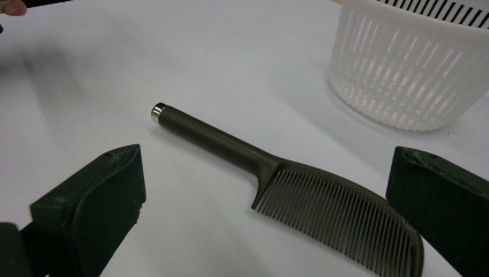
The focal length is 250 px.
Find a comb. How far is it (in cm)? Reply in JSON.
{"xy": [306, 197], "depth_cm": 17.0}
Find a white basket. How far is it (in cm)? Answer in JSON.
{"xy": [409, 72], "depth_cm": 18.3}
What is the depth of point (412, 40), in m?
0.170
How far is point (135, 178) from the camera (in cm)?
7.5
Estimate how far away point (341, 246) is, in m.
0.154
